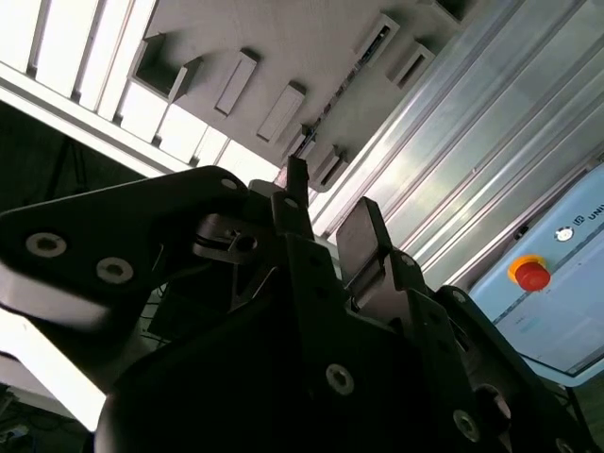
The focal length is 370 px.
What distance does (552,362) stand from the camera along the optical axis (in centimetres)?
46.4

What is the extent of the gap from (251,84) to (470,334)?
27.9 centimetres

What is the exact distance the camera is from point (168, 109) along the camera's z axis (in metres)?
0.346

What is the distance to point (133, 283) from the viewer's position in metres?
0.070

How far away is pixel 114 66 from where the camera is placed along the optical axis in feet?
1.071

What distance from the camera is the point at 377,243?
126 millimetres

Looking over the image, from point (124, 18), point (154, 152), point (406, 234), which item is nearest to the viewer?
point (124, 18)

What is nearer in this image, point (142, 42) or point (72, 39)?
point (142, 42)

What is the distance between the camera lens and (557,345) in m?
0.446

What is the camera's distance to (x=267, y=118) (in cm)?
33.2

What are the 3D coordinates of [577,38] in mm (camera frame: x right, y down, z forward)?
(225, -151, 301)

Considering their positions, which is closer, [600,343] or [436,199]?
[436,199]

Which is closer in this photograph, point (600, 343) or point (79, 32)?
point (79, 32)

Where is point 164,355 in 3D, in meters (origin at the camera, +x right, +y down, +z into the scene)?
(-0.023, 0.022, 0.063)

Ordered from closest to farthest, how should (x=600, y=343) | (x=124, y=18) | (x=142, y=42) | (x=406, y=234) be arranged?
1. (x=142, y=42)
2. (x=124, y=18)
3. (x=406, y=234)
4. (x=600, y=343)

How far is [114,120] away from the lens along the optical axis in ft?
1.164

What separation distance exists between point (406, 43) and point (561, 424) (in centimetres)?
28.9

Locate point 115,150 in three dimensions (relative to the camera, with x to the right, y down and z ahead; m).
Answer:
(-0.183, -0.073, 0.367)

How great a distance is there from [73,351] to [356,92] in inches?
12.02

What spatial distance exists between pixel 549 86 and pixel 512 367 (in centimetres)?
31.6

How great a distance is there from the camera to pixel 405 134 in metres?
0.348

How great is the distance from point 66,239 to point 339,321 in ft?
0.185

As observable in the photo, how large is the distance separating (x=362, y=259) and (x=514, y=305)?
14.16 inches
